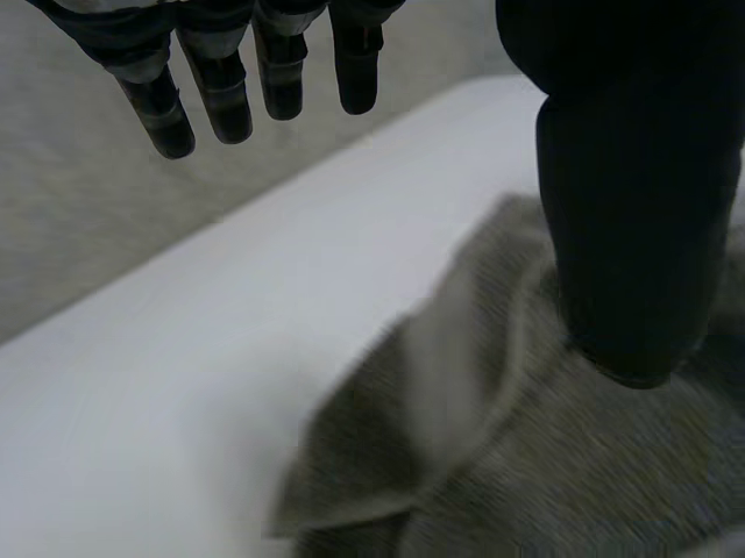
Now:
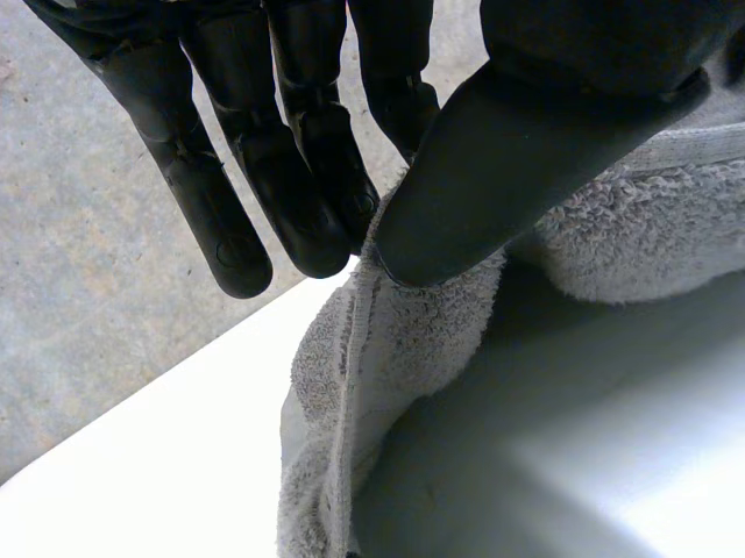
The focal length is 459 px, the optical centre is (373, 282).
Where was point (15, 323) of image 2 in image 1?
out of view
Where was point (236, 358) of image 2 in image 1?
[53, 367]
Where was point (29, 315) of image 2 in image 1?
out of view
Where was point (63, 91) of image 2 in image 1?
out of view
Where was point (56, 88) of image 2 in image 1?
out of view
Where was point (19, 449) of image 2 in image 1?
out of view
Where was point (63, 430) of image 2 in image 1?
out of view
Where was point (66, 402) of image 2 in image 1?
out of view
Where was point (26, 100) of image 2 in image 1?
out of view
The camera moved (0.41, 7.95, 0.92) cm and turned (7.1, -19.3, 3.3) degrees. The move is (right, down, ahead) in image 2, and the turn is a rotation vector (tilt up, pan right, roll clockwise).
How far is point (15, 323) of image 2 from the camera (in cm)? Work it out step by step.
In image 1: out of view, so can't triangulate
Depth by eye ~ 56.6 cm
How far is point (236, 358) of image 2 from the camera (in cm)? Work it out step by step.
In image 1: (53, 367)
Lens distortion: small
Corrected for the turn = (53, 367) rotated by (-7.1, 19.3, -3.3) degrees = (245, 423)
Shift in y = 423 - 358 = 65 px
Pixels from centre = 423 - 282 = 141 px
Depth = (focal length * move down - pixels from centre * move ahead) / shift = (459 * 7.95 - 141 * 0.92) / 65 = (3649.05 - 129.72) / 65 = 3519.33 / 65 = 54.1 cm
